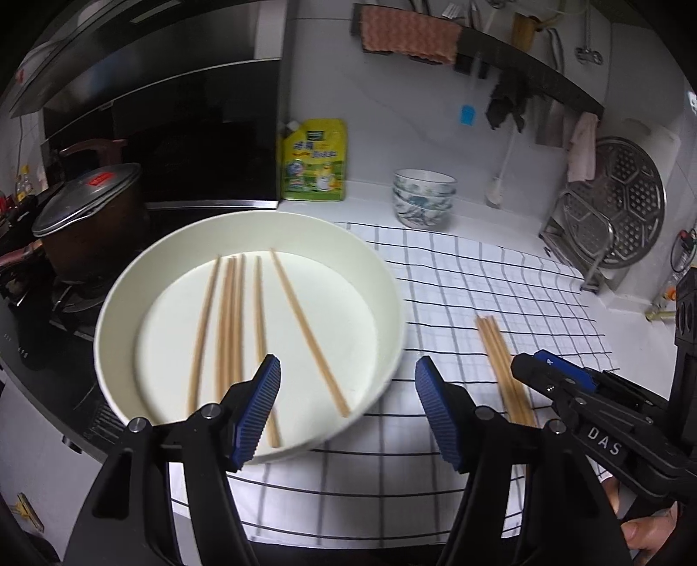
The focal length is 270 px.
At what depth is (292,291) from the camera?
30.0 cm

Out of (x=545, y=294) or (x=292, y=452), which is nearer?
(x=292, y=452)

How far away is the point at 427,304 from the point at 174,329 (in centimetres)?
30.7

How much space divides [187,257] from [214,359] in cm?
15.2

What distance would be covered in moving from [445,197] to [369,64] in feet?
1.008

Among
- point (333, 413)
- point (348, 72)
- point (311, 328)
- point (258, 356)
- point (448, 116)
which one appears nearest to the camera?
point (333, 413)

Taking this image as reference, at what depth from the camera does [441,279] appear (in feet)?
1.258

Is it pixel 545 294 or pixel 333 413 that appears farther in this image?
pixel 545 294

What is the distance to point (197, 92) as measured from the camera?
0.333 meters

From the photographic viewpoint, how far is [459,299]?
35.5 centimetres

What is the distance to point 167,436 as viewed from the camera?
0.063 m

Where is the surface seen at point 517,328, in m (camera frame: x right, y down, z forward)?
(0.243, 0.052, 0.326)

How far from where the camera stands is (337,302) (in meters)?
0.294

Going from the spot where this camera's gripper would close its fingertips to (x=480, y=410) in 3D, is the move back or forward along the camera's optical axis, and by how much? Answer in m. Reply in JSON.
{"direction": "back", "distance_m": 0.056}

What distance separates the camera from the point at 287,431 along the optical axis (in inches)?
7.32

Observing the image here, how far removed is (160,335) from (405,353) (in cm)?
26.6

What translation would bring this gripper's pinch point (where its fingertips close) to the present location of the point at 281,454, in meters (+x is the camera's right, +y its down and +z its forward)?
(-0.038, 0.057, -0.003)

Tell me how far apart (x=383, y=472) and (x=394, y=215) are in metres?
0.460

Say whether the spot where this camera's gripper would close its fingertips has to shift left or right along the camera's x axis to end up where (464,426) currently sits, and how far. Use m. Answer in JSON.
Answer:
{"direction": "right", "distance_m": 0.037}

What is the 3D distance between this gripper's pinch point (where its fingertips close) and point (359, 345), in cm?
12.8

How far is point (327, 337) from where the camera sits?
0.259m

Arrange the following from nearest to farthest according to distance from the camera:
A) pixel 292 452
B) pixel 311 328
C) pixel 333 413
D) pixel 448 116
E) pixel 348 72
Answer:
pixel 292 452 < pixel 333 413 < pixel 311 328 < pixel 348 72 < pixel 448 116

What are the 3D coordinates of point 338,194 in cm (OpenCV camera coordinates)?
(-2.1, -20.4, 53.4)

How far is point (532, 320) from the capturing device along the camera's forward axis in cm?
34.1

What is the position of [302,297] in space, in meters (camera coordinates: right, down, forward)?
(-0.051, 0.005, 0.295)

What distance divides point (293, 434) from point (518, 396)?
0.799 feet

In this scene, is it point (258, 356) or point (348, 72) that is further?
point (348, 72)
